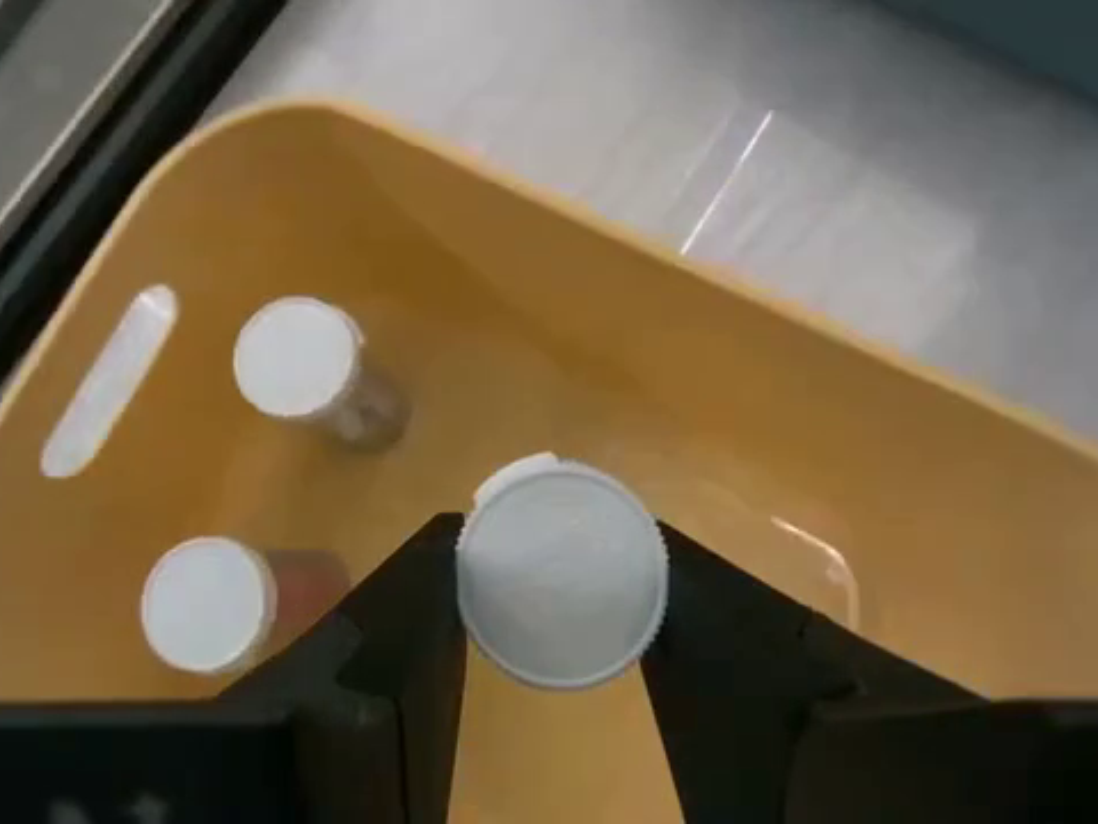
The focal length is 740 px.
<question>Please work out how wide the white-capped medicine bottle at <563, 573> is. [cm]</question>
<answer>2.6 centimeters</answer>
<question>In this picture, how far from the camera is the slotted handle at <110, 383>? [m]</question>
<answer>0.162 meters</answer>
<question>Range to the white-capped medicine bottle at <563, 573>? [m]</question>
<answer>0.089 meters</answer>
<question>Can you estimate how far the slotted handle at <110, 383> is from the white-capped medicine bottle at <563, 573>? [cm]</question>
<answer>12.0 centimeters</answer>
